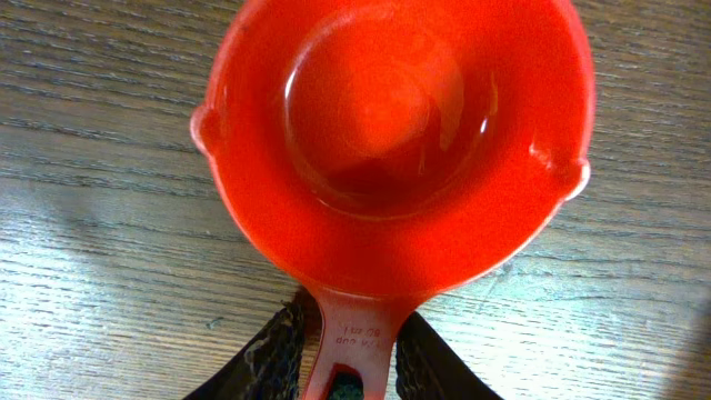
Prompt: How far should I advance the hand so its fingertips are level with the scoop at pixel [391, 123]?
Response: about 1.1 centimetres

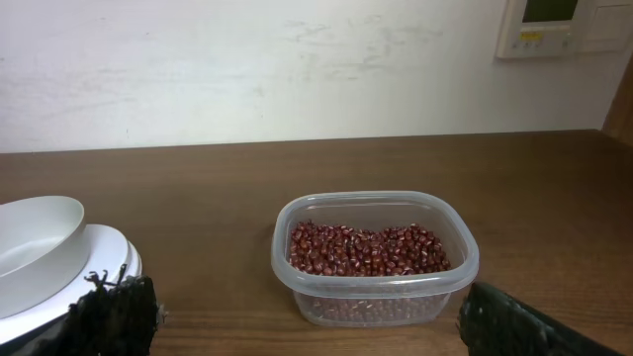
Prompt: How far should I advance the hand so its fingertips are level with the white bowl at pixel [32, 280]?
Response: about 11.5 centimetres

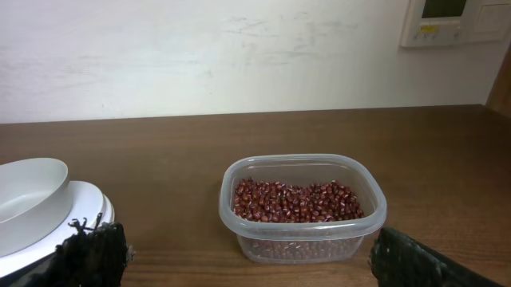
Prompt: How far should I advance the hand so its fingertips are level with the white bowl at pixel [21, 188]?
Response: about 18.7 centimetres

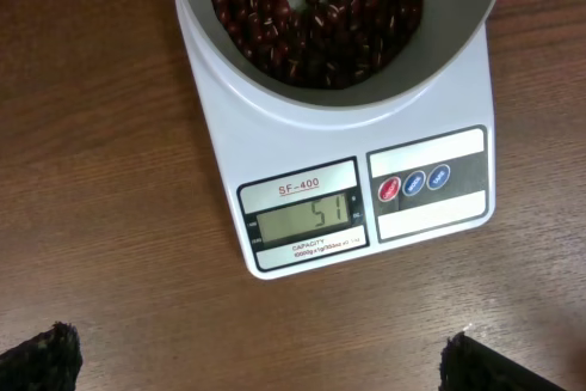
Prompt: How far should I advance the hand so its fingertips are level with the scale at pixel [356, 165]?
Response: about 13.4 centimetres

